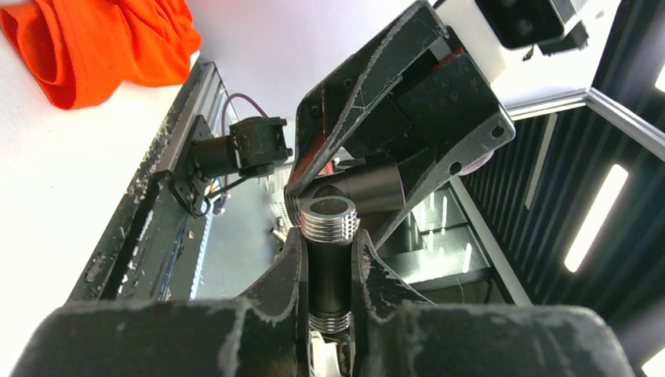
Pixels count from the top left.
> Ranking the dark threaded faucet fitting located at (328, 277) and the white counter located at (63, 181) by distance from the camera, which comes out farther?
A. the white counter
B. the dark threaded faucet fitting
A. the white counter
> Ranking point (136, 100) and the orange cloth located at (102, 44) by distance from the camera, which comes out farther?
A. the orange cloth located at (102, 44)
B. point (136, 100)
B. point (136, 100)
> Ranking point (53, 112) and the dark cylindrical fitting located at (373, 188) by distance from the camera, which comes out farther?
A. point (53, 112)
B. the dark cylindrical fitting located at (373, 188)
A. point (53, 112)
> Ranking point (331, 19) and point (506, 155) by distance from the camera, which comes out farther?
A. point (331, 19)
B. point (506, 155)
B. point (506, 155)
> Ranking point (482, 138) and point (566, 41) by distance from the camera, which comes out farther?
A. point (566, 41)
B. point (482, 138)
B. point (482, 138)
> Compute the depth of point (205, 311) in camera coordinates.
A. 3.3 centimeters
B. 1.8 centimeters
A. 3.3 centimeters
> Distance, the white counter located at (63, 181) to the orange cloth located at (102, 44)?
A. 14.1 centimeters
B. 25.7 centimeters
C. 46.6 centimeters
A. 14.1 centimeters
